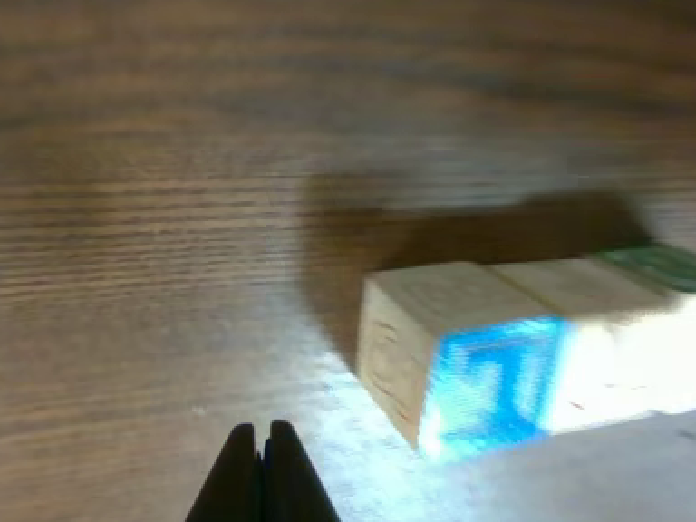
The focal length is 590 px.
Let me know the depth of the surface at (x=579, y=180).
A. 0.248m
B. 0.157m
B
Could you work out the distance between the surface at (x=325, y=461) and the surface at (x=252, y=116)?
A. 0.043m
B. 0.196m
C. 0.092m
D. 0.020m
C
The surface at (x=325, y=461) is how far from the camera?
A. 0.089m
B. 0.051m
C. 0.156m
C
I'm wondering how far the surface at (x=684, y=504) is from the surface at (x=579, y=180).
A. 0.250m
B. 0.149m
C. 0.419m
B
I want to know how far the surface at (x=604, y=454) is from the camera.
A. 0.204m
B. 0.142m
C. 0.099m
A
